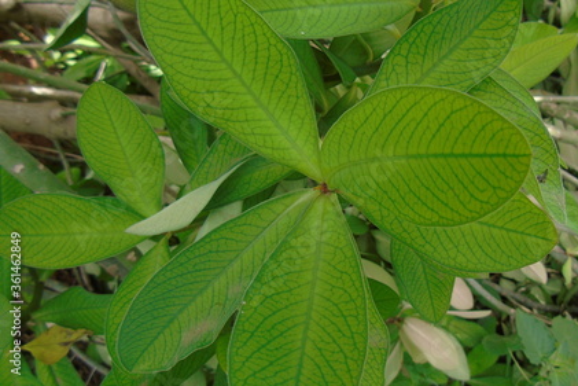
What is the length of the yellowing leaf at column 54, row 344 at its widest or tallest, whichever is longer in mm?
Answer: Approximately 44 mm.
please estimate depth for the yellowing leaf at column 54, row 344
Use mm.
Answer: Depth: 430 mm.
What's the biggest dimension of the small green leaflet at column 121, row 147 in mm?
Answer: close to 81 mm
